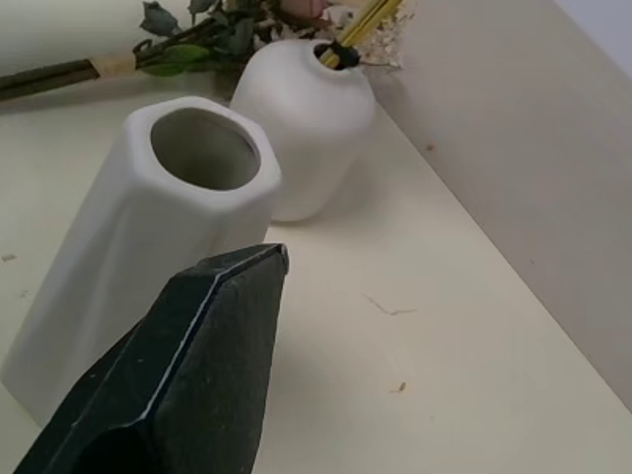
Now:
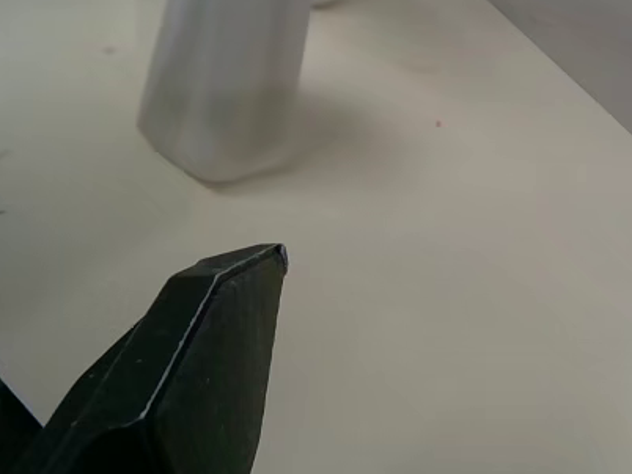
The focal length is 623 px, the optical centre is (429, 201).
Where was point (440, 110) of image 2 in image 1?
[406, 363]
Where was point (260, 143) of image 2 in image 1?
hidden
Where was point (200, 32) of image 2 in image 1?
[91, 299]
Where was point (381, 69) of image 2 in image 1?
[343, 305]
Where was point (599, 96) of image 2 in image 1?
[592, 352]
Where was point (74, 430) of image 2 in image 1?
on the gripper
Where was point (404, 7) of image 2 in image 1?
[385, 228]
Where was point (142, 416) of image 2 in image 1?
on the gripper
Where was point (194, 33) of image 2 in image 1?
[82, 299]
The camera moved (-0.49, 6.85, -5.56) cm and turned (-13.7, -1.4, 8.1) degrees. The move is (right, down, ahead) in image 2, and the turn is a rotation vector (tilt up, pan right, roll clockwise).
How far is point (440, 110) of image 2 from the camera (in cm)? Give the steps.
In image 1: (406, 363)
Lens distortion: small
With the camera's turn undone = (406, 363) rotated by (13.7, 1.4, -8.1) degrees = (434, 211)
Parallax in y = 211 − 110 = 101 px
Pixels from centre = 211 − 201 = 10 px
Depth = (focal length × move down − pixels from centre × move ahead) / parallax = (623 × 6.85 − 10 × (-5.56)) / 101 = (4267.55 − (-55.6)) / 101 = 4323.15 / 101 = 42.8 cm
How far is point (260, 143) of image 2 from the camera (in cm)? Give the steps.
In image 1: hidden, so can't triangulate
Depth ≈ 32.0 cm
